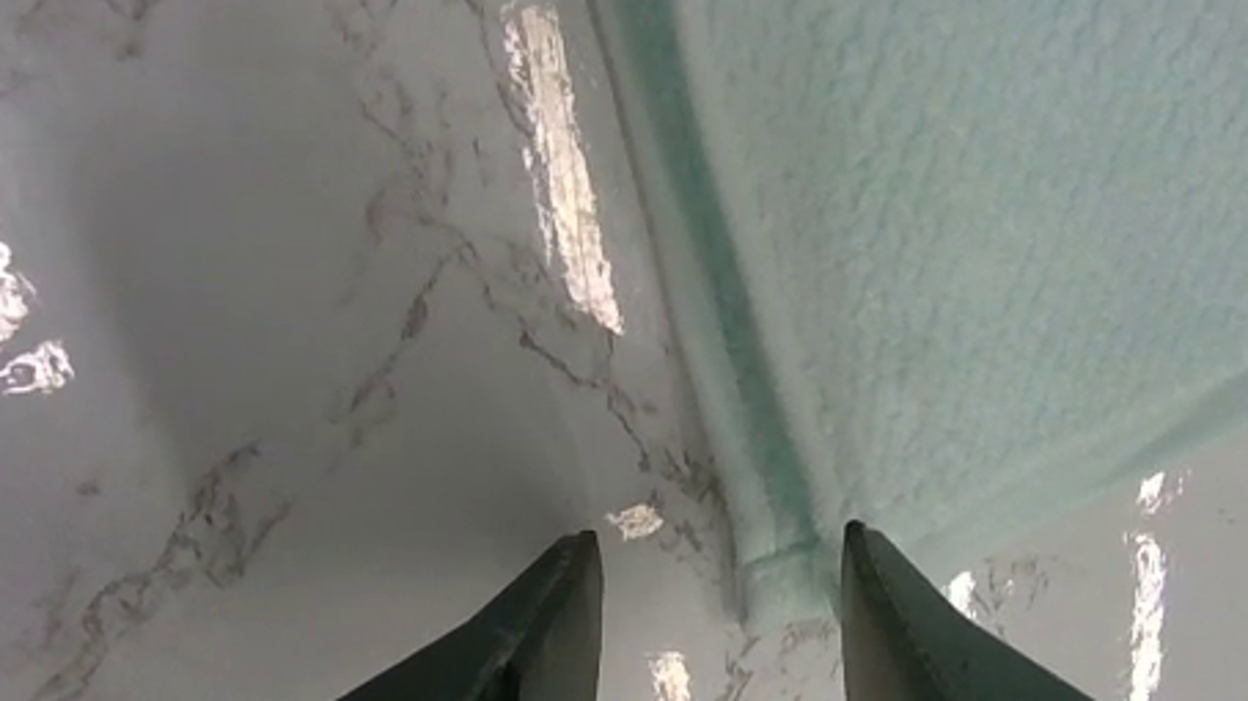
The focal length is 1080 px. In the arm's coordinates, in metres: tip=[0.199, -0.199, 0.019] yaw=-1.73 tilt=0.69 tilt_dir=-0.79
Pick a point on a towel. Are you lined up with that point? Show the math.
Towel: pixel (1070, 103)
Spot straight below the gripper: (680, 525)
Error right in the picture ≈ 0.063 m
Error up in the picture ≈ 0.059 m
Picture right, in the arm's axes = (cos(yaw), sin(yaw)) = (cos(-1.73), sin(-1.73)) = (-0.159, -0.987)
Picture up, in the arm's axes = (-sin(yaw), cos(yaw)) = (0.987, -0.159)
Move = error right × picture right + error up × picture up = 0.063 × (-0.159, -0.987) + 0.059 × (0.987, -0.159) = (0.048, -0.072) m
Goal = tip + move = (0.199, -0.199) + (0.048, -0.072) = (0.247, -0.271) m
Distance to move = √(0.048² + (-0.072)²) = 0.087 m
Lined up (within 0.02 m)? 0.087 ≥ 0.02, so no
